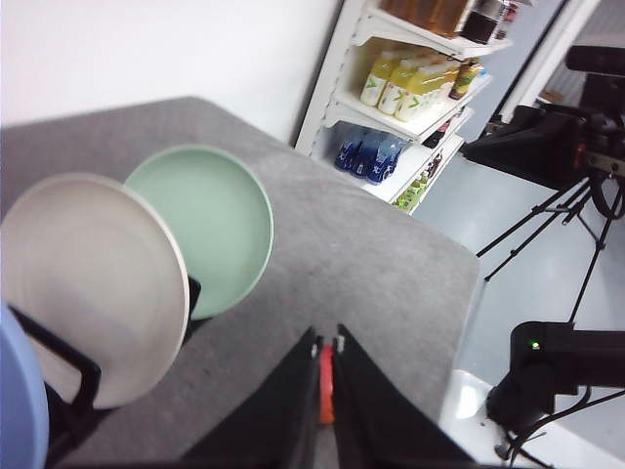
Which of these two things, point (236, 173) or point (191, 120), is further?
point (191, 120)

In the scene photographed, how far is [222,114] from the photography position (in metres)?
1.117

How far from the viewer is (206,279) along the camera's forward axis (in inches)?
21.25

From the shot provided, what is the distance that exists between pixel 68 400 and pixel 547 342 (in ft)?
1.635

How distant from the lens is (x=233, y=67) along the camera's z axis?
49.72 inches

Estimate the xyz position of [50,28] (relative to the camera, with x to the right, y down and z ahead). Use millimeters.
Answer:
(-445, -332, 719)

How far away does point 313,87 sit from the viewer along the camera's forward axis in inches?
70.47

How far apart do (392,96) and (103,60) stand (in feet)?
3.754

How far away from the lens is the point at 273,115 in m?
1.623

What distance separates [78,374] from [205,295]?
6.26 inches

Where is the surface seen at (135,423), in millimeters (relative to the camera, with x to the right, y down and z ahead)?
(-181, 182, 427)

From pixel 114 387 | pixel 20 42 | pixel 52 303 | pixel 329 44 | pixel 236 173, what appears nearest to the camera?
pixel 114 387

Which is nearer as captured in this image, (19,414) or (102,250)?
(19,414)

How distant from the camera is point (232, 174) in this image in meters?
0.538

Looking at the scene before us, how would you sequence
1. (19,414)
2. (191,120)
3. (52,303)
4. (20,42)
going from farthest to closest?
1. (191,120)
2. (20,42)
3. (52,303)
4. (19,414)

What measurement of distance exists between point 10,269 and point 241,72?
102.6cm

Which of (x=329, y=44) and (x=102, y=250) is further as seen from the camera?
(x=329, y=44)

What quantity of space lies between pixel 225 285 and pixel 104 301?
14.2 cm

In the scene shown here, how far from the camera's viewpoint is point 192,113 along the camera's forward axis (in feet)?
3.475

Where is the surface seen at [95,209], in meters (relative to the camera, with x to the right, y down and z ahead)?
(-0.210, -0.022, 0.409)

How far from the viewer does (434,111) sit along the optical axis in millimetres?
2060

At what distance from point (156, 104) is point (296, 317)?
26.91 inches

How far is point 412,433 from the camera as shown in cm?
7.6
